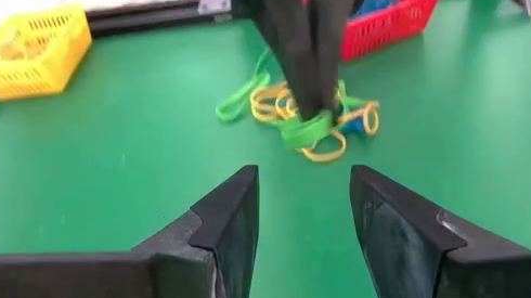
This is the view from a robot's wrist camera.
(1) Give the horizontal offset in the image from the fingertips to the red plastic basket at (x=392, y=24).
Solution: Right by 13.0 centimeters.
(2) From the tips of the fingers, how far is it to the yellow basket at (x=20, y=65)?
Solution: 42.5 centimeters.
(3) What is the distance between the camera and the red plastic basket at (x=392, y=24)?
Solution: 40.8 centimeters.
